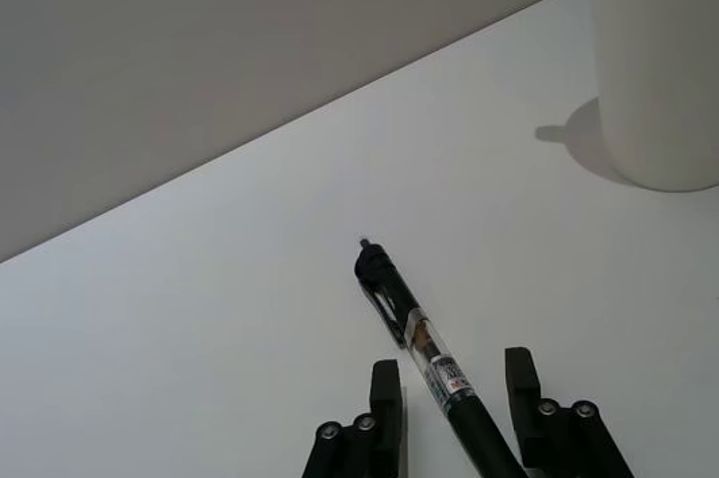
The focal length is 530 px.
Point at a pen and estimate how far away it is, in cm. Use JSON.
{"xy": [380, 278], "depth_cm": 22.4}
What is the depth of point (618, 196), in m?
0.258
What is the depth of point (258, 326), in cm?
22.6
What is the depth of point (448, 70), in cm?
35.3
